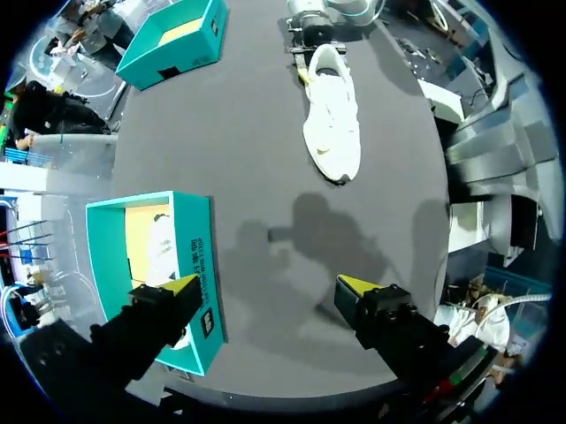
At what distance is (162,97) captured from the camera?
400 millimetres

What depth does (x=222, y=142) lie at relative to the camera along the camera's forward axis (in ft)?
1.269

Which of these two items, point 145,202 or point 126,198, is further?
point 145,202

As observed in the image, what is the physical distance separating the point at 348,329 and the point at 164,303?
451mm

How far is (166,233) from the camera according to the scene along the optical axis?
32.1 centimetres

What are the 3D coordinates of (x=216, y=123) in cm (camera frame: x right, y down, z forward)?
(-14.2, -20.7, 38.8)

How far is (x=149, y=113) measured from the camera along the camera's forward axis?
40.2 cm

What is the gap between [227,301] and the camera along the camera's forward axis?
384mm

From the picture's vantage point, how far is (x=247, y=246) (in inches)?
15.04

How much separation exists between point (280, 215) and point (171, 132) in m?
0.352

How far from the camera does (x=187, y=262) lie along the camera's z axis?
0.910 feet

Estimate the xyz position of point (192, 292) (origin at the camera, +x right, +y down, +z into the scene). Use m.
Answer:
(-0.046, 0.045, 0.088)

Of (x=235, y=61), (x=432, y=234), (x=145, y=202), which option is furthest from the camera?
(x=235, y=61)

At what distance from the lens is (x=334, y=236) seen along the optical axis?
0.369m

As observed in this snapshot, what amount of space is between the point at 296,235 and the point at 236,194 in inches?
5.89

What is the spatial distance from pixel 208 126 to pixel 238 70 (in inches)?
7.25

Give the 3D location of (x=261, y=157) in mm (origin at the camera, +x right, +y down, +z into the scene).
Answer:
(-32, -113, 381)

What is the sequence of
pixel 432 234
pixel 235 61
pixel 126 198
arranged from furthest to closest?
pixel 235 61, pixel 432 234, pixel 126 198

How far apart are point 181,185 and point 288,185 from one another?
246 millimetres

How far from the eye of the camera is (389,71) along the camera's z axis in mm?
352

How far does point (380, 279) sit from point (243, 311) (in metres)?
0.323

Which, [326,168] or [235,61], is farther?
[235,61]
